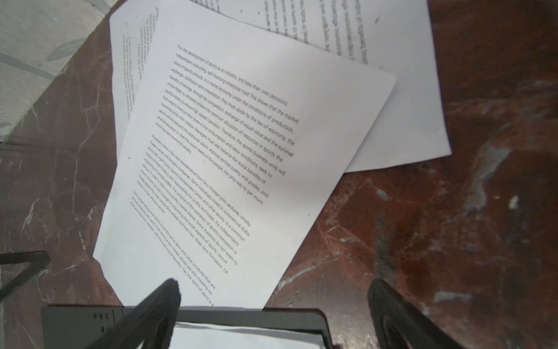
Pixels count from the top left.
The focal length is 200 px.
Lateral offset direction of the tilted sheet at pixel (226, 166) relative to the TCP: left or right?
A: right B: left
B
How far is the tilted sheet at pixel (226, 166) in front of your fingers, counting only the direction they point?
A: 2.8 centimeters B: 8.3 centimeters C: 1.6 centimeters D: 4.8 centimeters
B
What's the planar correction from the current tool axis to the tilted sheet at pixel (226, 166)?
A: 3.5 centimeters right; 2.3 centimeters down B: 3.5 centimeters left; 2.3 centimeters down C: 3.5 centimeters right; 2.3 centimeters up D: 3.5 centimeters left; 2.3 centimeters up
D
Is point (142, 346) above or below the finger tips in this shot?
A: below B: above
A
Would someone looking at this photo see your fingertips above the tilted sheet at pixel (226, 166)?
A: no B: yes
A
